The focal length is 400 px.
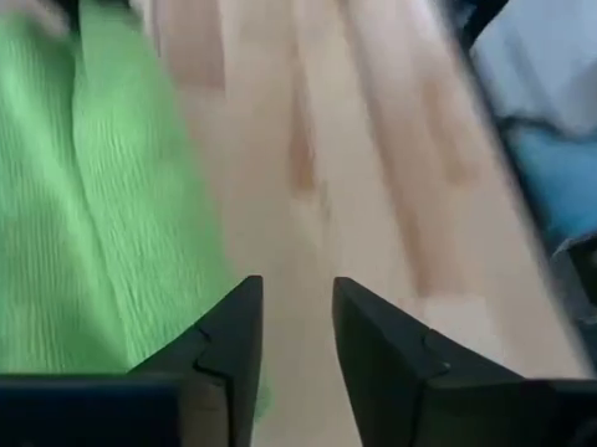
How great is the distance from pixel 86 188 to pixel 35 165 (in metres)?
0.027

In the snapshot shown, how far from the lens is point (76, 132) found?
0.579 ft

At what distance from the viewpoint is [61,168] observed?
0.171 meters

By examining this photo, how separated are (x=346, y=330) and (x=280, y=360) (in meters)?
0.088

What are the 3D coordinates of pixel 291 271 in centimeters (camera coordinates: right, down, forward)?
(-0.4, 2.3, 19.3)

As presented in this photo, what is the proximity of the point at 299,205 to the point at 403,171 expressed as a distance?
0.254 ft

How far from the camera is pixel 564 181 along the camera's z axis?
304mm

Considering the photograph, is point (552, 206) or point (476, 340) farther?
point (552, 206)

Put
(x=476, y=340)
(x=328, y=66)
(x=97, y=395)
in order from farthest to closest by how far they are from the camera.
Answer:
1. (x=328, y=66)
2. (x=476, y=340)
3. (x=97, y=395)

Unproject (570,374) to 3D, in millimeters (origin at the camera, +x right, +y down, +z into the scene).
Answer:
(146, 82, 226)

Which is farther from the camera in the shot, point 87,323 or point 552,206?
point 552,206

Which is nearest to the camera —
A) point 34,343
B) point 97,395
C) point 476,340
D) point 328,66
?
point 97,395

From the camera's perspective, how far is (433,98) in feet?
0.967

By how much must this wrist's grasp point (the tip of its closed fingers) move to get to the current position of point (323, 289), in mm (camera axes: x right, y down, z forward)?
(10, 12, 85)

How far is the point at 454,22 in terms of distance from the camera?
1.165 feet

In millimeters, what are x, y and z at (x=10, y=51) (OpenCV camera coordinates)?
(-135, -81, 178)

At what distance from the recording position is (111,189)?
0.539 ft

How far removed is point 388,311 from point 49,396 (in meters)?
0.066

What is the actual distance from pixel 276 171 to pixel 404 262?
0.275 ft

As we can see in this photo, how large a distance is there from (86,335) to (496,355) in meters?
0.197

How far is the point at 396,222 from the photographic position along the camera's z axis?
23.0 centimetres

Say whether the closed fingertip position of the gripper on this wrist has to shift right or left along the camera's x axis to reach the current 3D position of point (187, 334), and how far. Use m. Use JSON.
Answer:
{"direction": "left", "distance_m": 0.021}

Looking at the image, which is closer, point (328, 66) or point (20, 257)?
point (20, 257)

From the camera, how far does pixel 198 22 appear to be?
246mm

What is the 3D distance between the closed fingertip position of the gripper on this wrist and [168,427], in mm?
76

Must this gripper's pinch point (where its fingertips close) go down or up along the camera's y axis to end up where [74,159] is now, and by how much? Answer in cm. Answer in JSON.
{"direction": "up", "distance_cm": 4.9}

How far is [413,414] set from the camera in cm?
6.4
